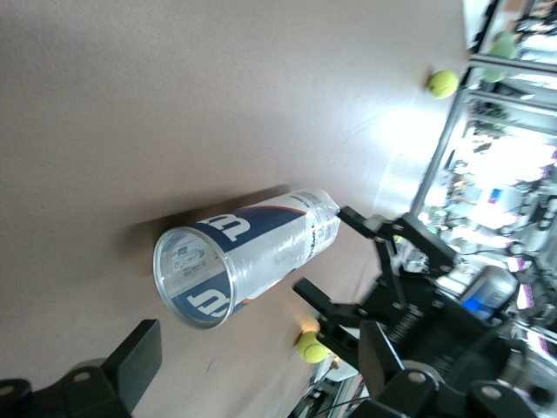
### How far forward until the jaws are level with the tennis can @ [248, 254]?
2.9 inches

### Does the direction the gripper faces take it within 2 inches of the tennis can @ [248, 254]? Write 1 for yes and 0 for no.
1

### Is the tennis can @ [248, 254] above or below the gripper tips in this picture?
above

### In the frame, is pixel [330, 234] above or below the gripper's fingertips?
above

